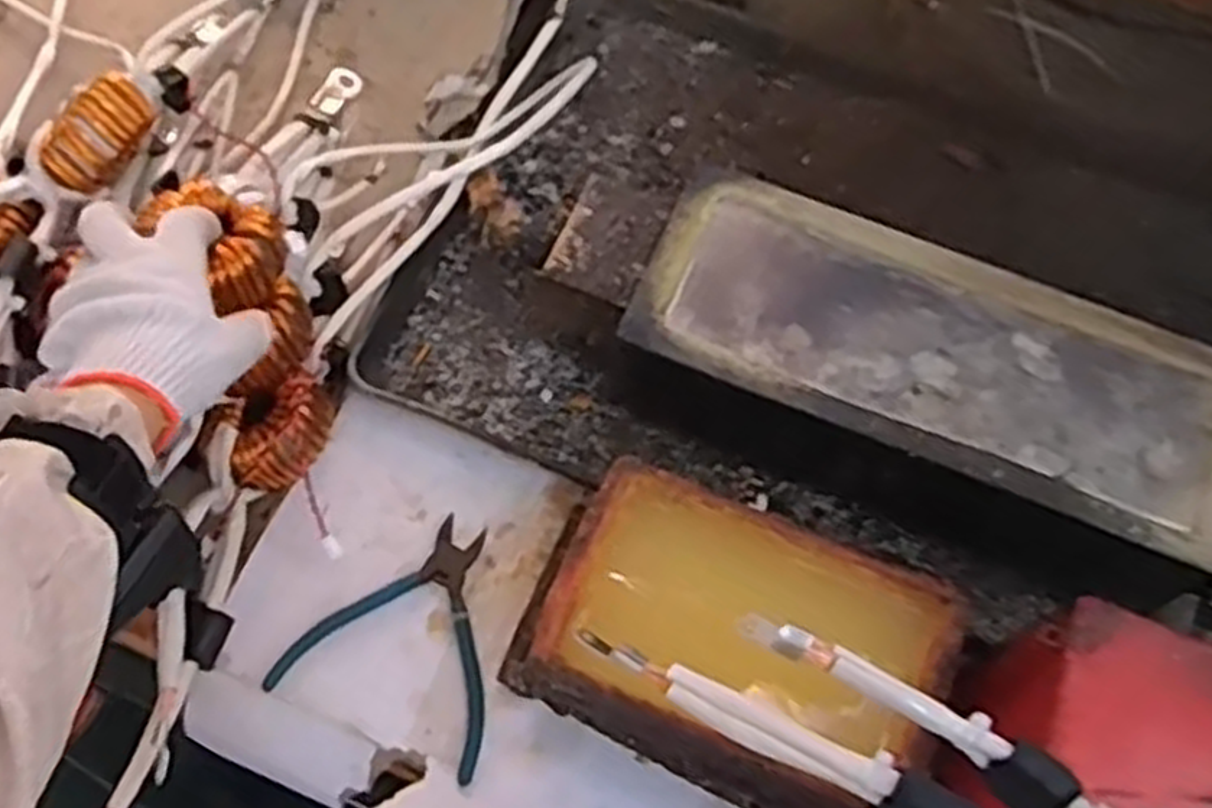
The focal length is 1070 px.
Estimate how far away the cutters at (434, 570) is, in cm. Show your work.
Edge pixels: (461, 545), (461, 786)
Actual size ≈ 13.5 cm
Size in pixels = 786 - 545 = 241 px
Depth = focal length * actual size / size in pixels = 1070 * 13.5 / 241 = 59.9 cm
